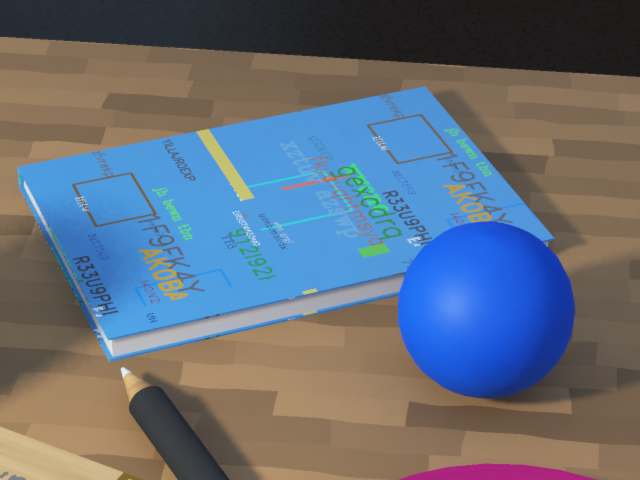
How far is the book at [261, 217] beyond the ball at [486, 309] as seen from the camera (mm)? A rough figure will do. Digits only.
130
How far is the point at [637, 140] beyond the point at [294, 444] as seen from the camera (mm)? A rough figure will do. Digits only.
190
How far is the point at [19, 41] beyond the point at [131, 371] as seen from the camera (mm)? A rough figure will do. Digits only.
225
How far is the point at [26, 14] beyond the point at [265, 162] as seen from the camera (mm)? A rough figure will do. Digits only.
2042
If I'm looking through this camera, how far away is the point at [23, 94] (mm)? A rough figure will do. Digits only.
1084
How far apart are the book at [261, 217] and the ball at [486, 309] in real space, point to point (mm)? A rough figure will do. Digits only.
163
